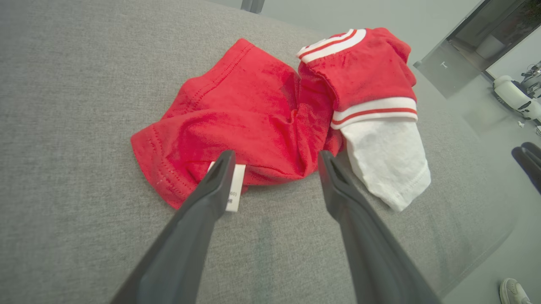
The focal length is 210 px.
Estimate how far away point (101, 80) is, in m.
0.165
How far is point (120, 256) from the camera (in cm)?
11.6
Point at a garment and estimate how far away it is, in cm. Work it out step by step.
Pixel: (265, 129)
Edges: (146, 127), (416, 118)
Size in pixels = sqrt((416 - 146)^2 + (127 - 118)^2) = 270 px
Real size ≈ 23.0 cm
Distance from the camera = focal length * real size / size in pixels = 210 * 23.0 / 270 = 17.9 cm
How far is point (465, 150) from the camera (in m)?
0.368
